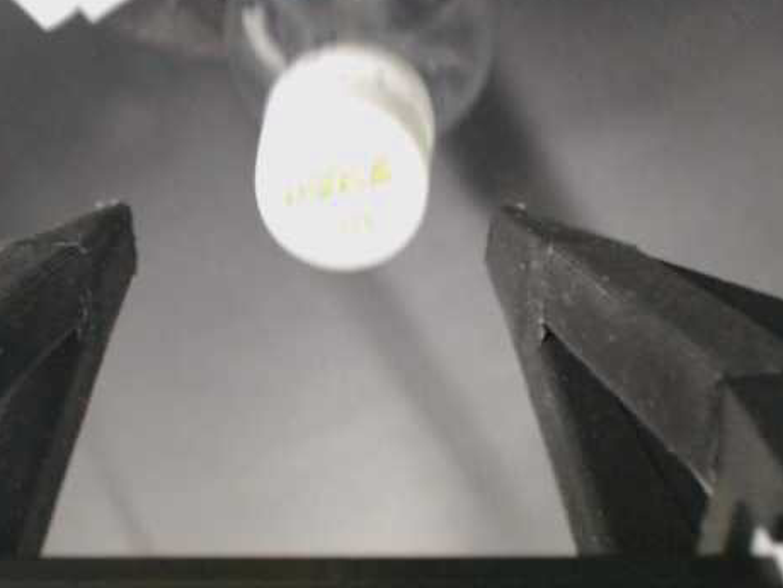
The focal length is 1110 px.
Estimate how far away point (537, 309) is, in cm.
14.6
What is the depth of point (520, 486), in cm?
46.6
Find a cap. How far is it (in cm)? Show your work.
Pixel: (346, 145)
Edges: (331, 268), (357, 44)
Apparent span = √((357 − 331)² + (268 − 44)²) = 226 px
Actual span ≈ 4.3 cm
Distance from the camera = focal length × actual span / apparent span = 1110 × 4.3 / 226 = 21.1 cm
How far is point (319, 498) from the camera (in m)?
0.48
